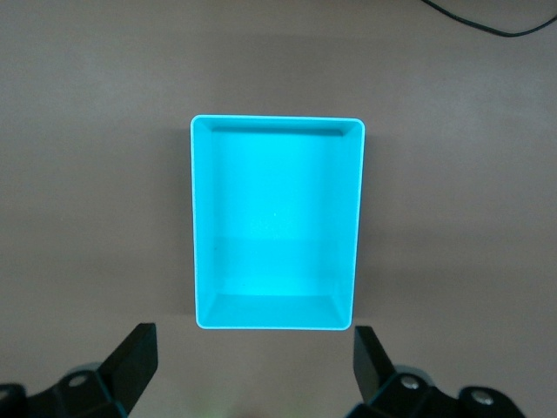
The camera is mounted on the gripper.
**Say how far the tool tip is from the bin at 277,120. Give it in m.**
0.371

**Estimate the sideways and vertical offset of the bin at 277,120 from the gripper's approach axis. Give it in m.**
0.009 right, then 0.150 up

